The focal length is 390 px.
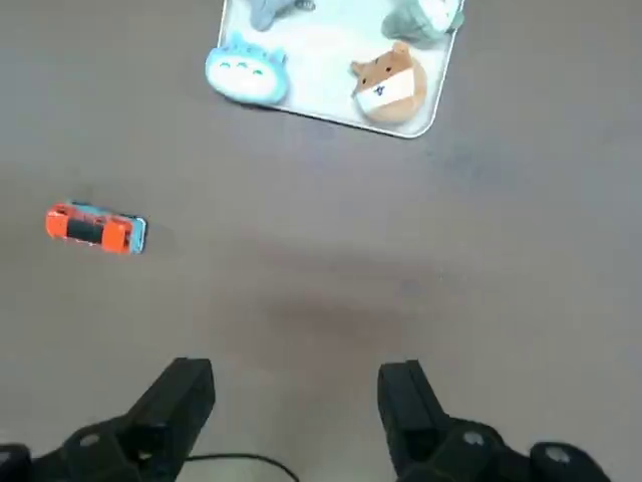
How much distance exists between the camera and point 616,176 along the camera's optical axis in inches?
21.26

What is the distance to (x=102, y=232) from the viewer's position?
52.3cm

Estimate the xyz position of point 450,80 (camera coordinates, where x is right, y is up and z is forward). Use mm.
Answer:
(173, 224, 525)

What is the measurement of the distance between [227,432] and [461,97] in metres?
0.619

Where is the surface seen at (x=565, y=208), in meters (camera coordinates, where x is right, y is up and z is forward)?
(0.344, 0.053, 0.549)

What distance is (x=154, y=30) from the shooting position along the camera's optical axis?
0.525 m

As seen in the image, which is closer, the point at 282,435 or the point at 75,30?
the point at 75,30

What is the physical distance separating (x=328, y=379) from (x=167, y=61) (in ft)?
1.699

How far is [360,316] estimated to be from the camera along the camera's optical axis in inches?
23.02

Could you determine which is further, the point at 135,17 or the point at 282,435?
the point at 282,435

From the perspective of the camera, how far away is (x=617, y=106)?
52.5cm

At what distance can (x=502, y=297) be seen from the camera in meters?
0.574

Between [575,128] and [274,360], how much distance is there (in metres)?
0.549

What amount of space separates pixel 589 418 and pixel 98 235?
0.779 m

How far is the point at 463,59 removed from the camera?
52.0 centimetres

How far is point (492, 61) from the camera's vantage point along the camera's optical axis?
52.0 centimetres

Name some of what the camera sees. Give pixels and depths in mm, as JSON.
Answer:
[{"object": "bus", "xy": [96, 227], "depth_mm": 521}]
